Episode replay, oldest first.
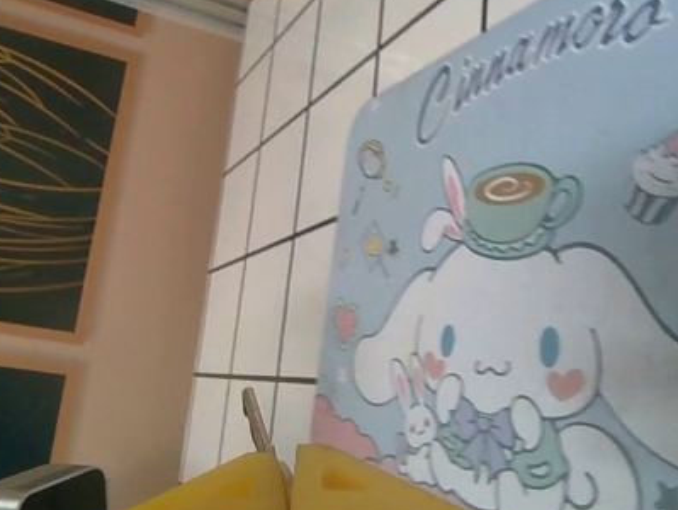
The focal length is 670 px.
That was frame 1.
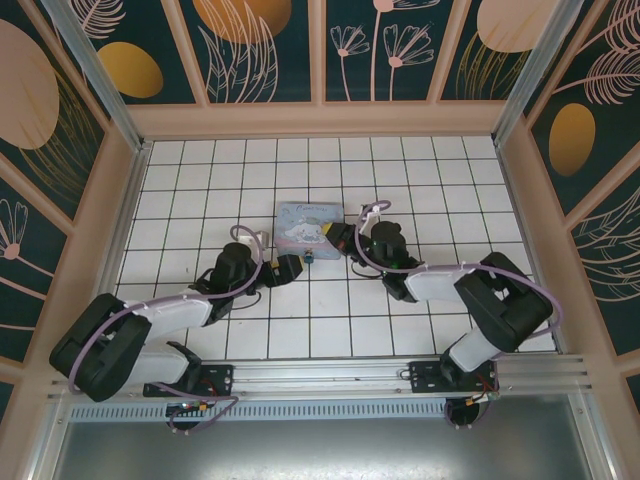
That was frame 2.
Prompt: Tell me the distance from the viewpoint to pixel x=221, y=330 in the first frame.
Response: Approx. 58.6 centimetres

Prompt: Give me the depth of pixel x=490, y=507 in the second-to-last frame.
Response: Approx. 14.9 centimetres

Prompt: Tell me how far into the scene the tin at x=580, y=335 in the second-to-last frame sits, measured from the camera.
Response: Approx. 13.6 centimetres

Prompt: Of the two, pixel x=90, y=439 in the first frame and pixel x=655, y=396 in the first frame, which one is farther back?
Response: Pixel x=90, y=439 in the first frame

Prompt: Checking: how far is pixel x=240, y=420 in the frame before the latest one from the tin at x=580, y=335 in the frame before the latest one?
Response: Approx. 39.9 centimetres

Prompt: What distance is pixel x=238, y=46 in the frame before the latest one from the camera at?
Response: Approx. 77.4 centimetres

